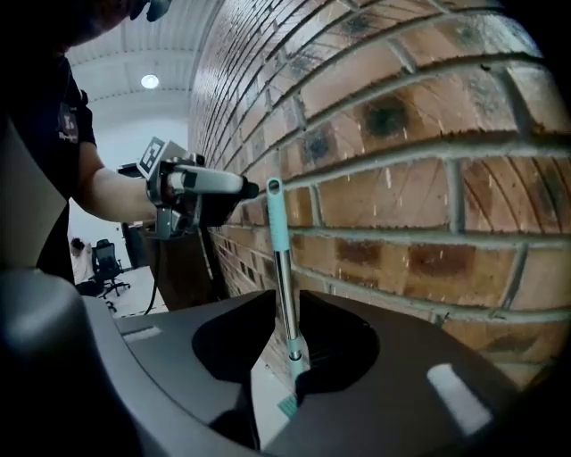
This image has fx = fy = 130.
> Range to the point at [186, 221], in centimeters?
Approximately 18.4 cm.
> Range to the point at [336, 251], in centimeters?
Approximately 13.7 cm.
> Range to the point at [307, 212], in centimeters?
Approximately 16.0 cm.
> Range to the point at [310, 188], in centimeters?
Approximately 14.8 cm.
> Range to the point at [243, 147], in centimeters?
Approximately 26.2 cm.
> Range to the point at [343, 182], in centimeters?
Approximately 11.6 cm.
